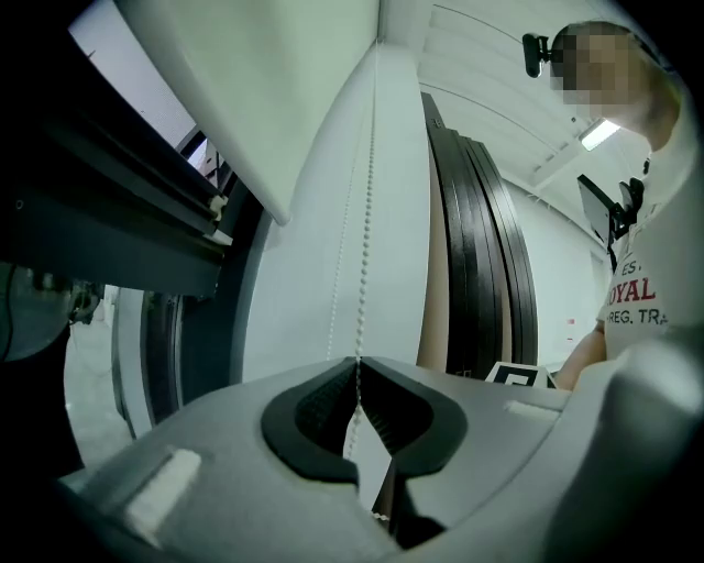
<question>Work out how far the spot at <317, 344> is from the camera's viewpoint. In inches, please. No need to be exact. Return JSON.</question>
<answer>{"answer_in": 8}</answer>
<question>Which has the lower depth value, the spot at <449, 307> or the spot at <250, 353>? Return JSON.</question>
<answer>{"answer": "spot at <250, 353>"}</answer>
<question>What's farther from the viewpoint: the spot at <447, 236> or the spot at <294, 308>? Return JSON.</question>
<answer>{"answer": "spot at <447, 236>"}</answer>
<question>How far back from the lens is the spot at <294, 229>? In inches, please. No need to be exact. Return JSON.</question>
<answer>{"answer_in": 9}</answer>
